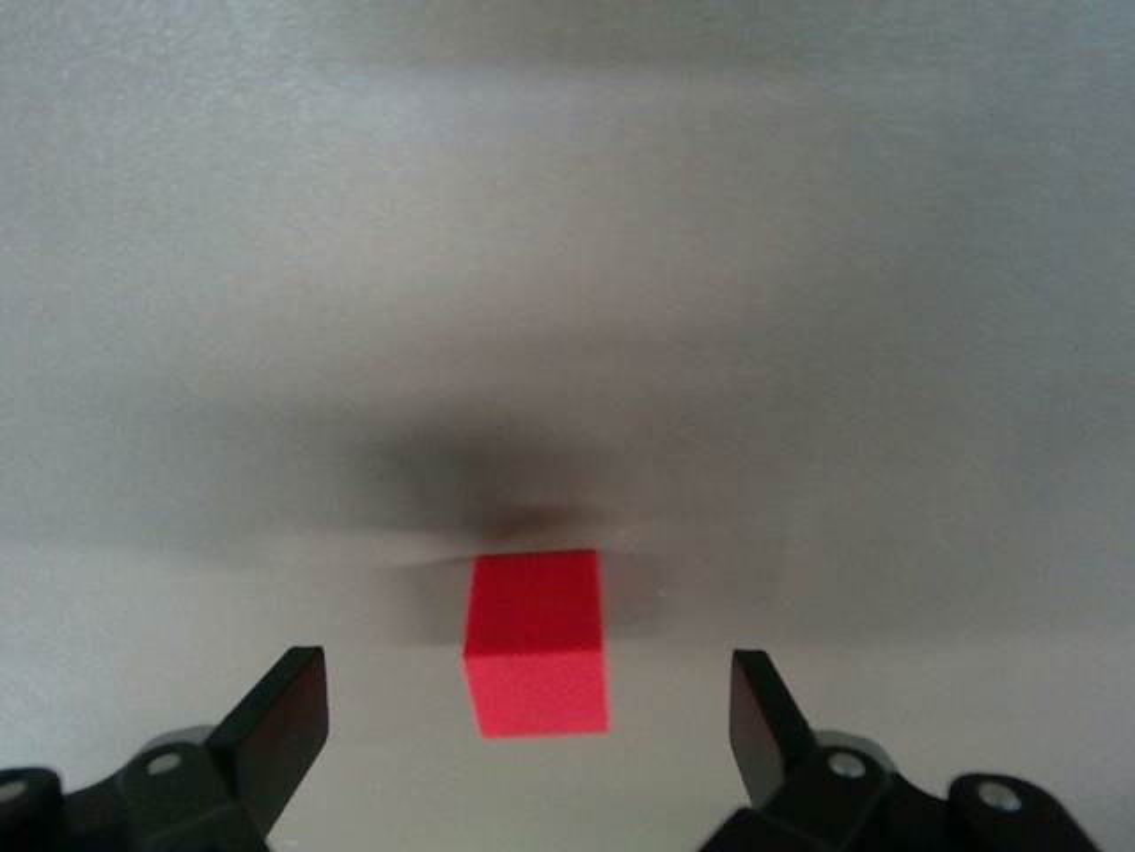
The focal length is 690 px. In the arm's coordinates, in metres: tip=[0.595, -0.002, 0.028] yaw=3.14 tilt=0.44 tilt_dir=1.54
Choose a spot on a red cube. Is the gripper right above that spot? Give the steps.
Red cube: at (536, 643)
Where the gripper would land: (530, 678)
Gap right in the image ≈ 0.002 m
Gap up in the image ≈ 0.008 m
Image right, in the arm's axes = (cos(yaw), sin(yaw)) = (cos(3.14), sin(3.14)) = (-1.000, 0.002)
Image up, in the arm's axes = (-sin(yaw), cos(yaw)) = (-0.002, -1.000)
Move = gap right × image right + gap up × image up = 0.002 × (-1.000, 0.002) + 0.008 × (-0.002, -1.000) = (-0.002, -0.008) m
New position = tip + move = (0.595, -0.002) + (-0.002, -0.008) = (0.593, -0.010) m
Length of the move = √((-0.002)² + (-0.008)²) = 0.008 m
Lined up (within 0.02 m)? 0.008 < 0.02, so yes
